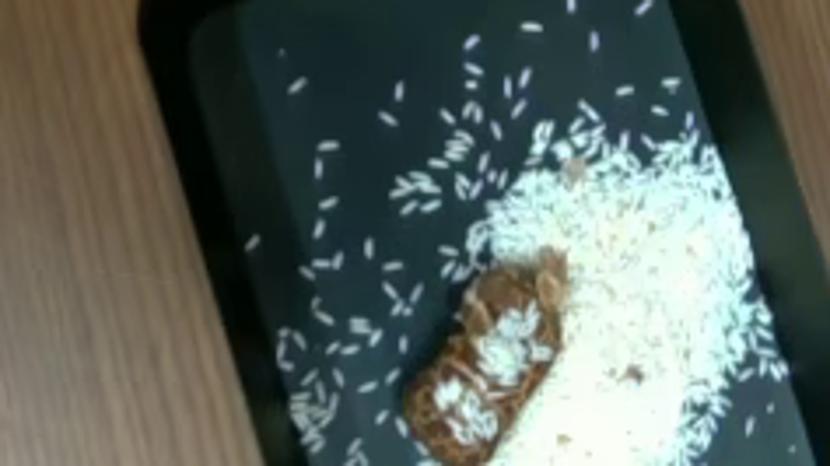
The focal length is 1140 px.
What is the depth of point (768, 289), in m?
0.39
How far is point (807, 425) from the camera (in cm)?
39.2
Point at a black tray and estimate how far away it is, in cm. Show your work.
Pixel: (313, 12)
Edges: (247, 386), (807, 215)
Size in the image = √((807 − 247)² + (386 − 215)²) = 586 px
Actual size ≈ 19.8 cm
Distance = focal length × actual size / size in the image = 1140 × 19.8 / 586 = 38.5 cm
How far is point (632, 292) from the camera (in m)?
0.39
